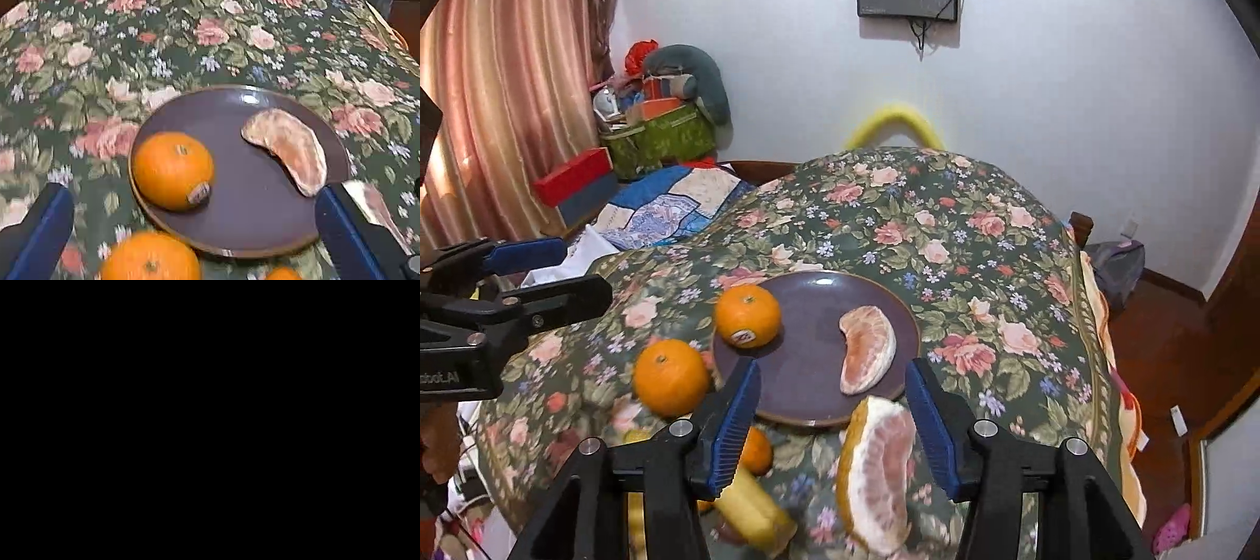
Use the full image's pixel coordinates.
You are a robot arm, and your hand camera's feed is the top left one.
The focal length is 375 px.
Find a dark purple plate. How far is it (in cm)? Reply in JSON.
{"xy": [244, 220], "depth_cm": 28.5}
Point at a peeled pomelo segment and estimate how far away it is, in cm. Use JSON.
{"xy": [288, 149], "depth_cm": 32.5}
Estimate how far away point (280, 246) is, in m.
0.251
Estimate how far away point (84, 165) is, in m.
0.313
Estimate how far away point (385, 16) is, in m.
1.447
